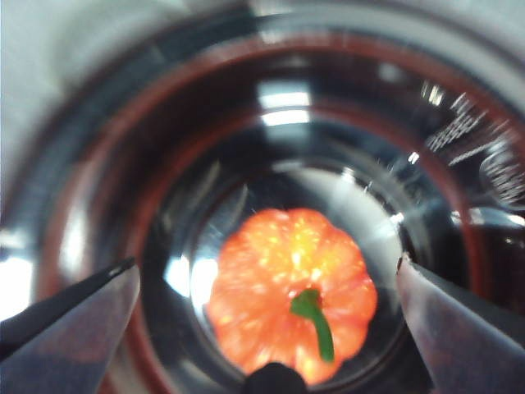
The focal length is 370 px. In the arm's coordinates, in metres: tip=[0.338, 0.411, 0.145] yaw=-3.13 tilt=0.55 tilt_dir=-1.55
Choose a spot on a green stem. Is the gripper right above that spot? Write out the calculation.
Green stem: at (305, 303)
Spot straight below the gripper: (268, 266)
Error right in the image: about 0.015 m
Error up in the image: about -0.014 m
Image right, in the arm's axes = (cos(yaw), sin(yaw)) = (cos(-3.13), sin(-3.13)) = (-1.000, -0.012)
Image up, in the arm's axes = (-sin(yaw), cos(yaw)) = (0.012, -1.000)
Move = error right * image right + error up * image up = 0.015 * (-1.000, -0.012) + (-0.014) * (0.012, -1.000) = (-0.015, 0.014) m
Target = tip + move = (0.338, 0.411) + (-0.015, 0.014) = (0.323, 0.425) m
Length of the move = sqrt((-0.015)^2 + 0.014^2) = 0.021 m
Lined up (within 0.02 m)? 0.021 >= 0.02, so no
